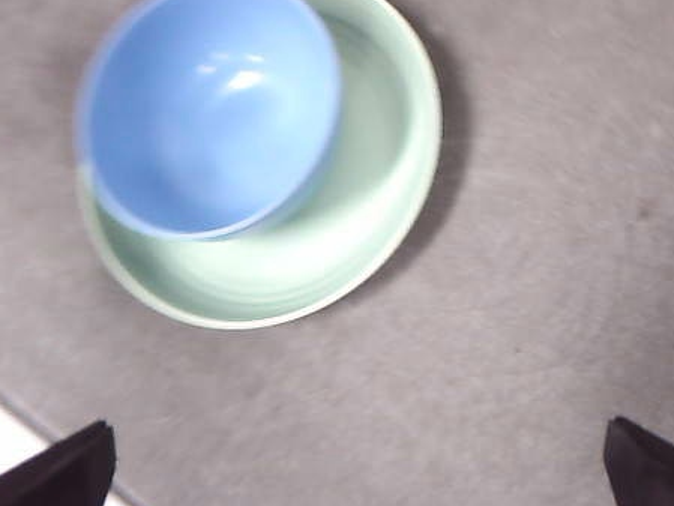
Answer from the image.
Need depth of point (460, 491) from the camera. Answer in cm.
31.0

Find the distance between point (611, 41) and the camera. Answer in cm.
34.2

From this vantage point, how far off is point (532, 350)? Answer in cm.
31.5

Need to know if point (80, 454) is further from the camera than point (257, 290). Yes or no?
No.

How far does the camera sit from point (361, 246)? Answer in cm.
34.6

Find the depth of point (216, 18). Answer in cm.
36.4

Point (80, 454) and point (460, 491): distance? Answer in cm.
23.7

